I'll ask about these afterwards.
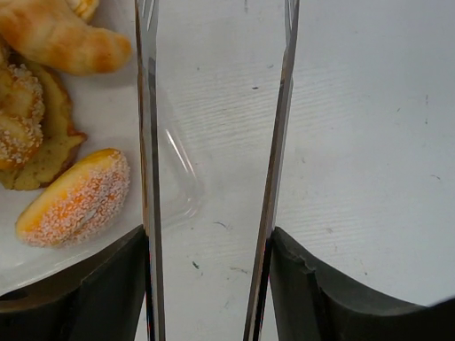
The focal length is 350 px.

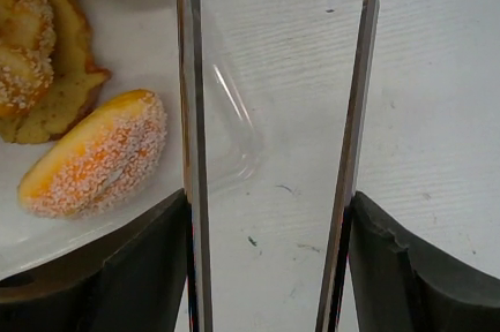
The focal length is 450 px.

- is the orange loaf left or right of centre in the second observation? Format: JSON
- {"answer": "left"}
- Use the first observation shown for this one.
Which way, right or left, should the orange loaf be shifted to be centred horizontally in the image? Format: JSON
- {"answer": "right"}
